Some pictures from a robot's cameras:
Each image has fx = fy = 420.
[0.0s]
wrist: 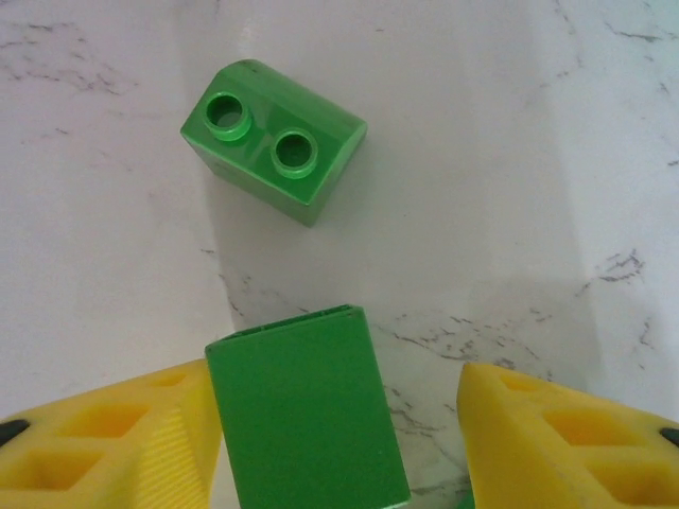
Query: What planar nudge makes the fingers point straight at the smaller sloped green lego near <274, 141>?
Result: 14 mm left, then 51 mm up
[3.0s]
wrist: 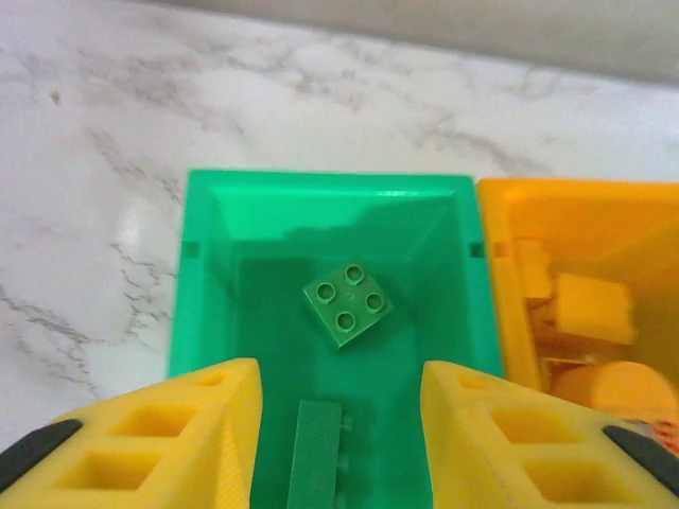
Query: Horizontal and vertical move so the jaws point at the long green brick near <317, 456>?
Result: 10 mm left, then 89 mm down
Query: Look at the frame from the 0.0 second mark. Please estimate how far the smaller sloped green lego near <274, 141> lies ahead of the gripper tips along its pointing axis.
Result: 14 mm
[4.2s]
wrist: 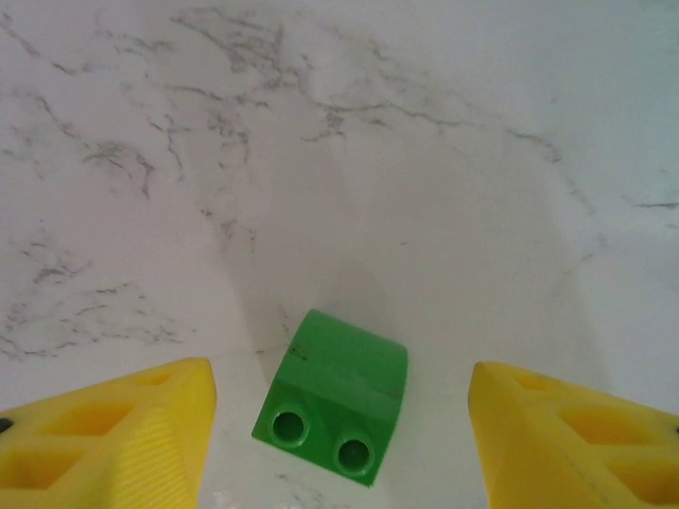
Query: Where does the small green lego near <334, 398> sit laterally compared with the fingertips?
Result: 2 mm left
